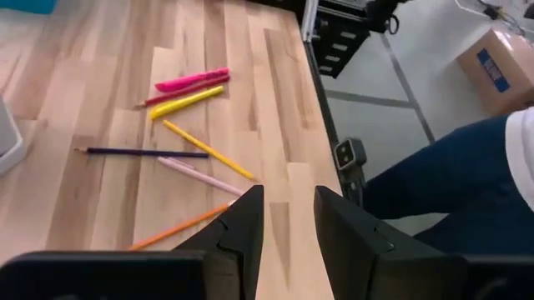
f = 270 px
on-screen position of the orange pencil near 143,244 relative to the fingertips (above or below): below
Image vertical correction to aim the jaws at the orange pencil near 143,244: down
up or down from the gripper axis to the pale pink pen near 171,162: down
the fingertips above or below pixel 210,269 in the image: above
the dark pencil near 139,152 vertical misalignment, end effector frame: down 0.076 meters
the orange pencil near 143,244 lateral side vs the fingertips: left
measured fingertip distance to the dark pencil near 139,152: 0.334 meters
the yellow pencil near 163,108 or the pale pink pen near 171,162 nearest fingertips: the pale pink pen
